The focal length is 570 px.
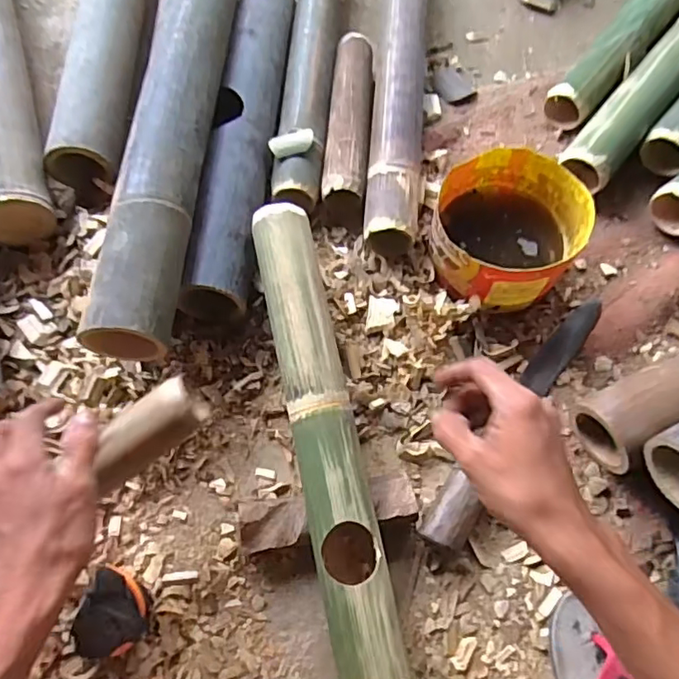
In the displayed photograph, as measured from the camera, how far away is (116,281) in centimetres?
48.6

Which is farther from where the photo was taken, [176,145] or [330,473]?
[176,145]

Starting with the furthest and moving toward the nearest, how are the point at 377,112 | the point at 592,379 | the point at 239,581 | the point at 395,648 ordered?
the point at 377,112, the point at 592,379, the point at 239,581, the point at 395,648

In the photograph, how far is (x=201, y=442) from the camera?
577 millimetres

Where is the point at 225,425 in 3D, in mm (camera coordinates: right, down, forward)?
(-116, 88, 582)

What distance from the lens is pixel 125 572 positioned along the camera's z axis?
52.8 centimetres

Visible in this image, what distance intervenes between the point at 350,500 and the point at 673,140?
526mm

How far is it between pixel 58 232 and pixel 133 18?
278 millimetres

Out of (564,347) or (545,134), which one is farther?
(545,134)

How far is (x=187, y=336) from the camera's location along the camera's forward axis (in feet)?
1.973

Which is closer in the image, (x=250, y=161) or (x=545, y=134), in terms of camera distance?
(x=250, y=161)

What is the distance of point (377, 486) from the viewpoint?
0.530 metres

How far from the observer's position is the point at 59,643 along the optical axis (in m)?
0.512

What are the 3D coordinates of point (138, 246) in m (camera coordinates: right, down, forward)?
(-0.175, -0.081, 0.499)

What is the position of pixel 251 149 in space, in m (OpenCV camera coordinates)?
(-0.094, -0.202, 0.610)

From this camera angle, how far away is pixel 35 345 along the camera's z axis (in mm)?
594

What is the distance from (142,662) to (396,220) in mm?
478

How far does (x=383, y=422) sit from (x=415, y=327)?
4.09 inches

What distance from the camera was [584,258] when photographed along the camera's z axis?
647mm

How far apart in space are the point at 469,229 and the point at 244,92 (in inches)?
11.44

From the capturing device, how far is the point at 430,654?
0.512 m

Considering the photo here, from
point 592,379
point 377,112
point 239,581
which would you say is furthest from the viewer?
point 377,112

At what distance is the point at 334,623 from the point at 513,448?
240 mm
